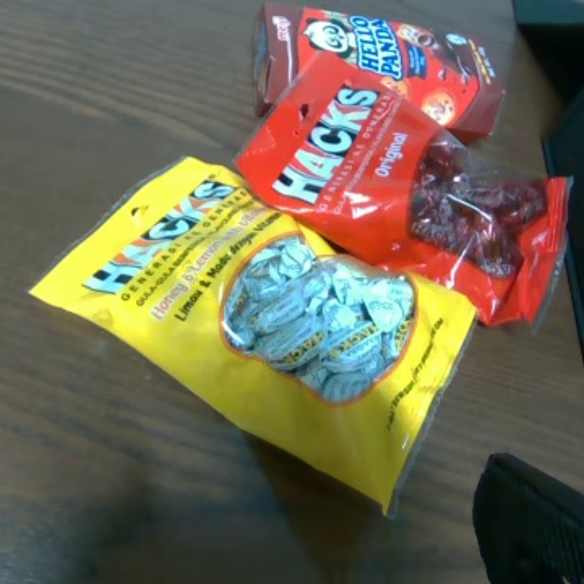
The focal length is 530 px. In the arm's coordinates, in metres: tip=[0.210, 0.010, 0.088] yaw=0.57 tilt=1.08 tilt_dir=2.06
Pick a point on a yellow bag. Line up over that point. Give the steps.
Yellow bag: at (274, 317)
Going straight down, the gripper lands at: (178, 563)
Offset right in the picture ≈ 0.027 m
Offset up in the picture ≈ 0.075 m
Picture right, in the arm's axes = (cos(yaw), sin(yaw)) = (cos(0.57), sin(0.57)) = (0.842, 0.540)
Picture up, in the arm's axes = (-sin(yaw), cos(yaw)) = (-0.540, 0.842)
Move = offset right * picture right + offset up * picture up = 0.027 * (0.842, 0.540) + 0.075 * (-0.540, 0.842) = (-0.018, 0.078) m
Goal = tip + move = (0.210, 0.010) + (-0.018, 0.078) = (0.192, 0.088) m
Distance to move = sqrt((-0.018)^2 + 0.078^2) = 0.080 m
Lined up before the move (within 0.02 m)? 0.080 >= 0.02, so no
